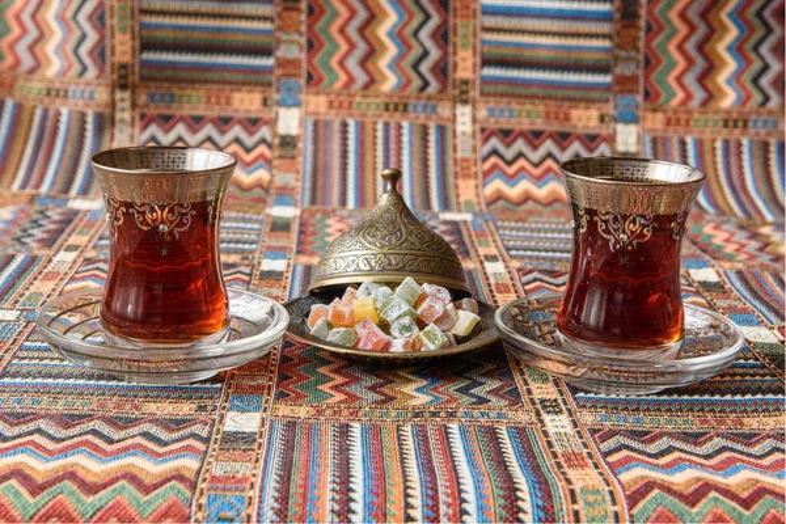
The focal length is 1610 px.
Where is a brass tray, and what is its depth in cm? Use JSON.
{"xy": [381, 355], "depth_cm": 71.1}
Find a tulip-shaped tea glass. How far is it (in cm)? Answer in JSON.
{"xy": [625, 254], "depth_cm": 69.3}
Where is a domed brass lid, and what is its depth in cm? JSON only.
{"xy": [389, 249], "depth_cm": 78.4}
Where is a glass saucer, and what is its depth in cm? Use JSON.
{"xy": [161, 359], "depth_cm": 68.4}
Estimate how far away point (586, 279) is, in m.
0.707
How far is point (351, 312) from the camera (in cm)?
73.7
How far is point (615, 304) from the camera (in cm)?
69.7
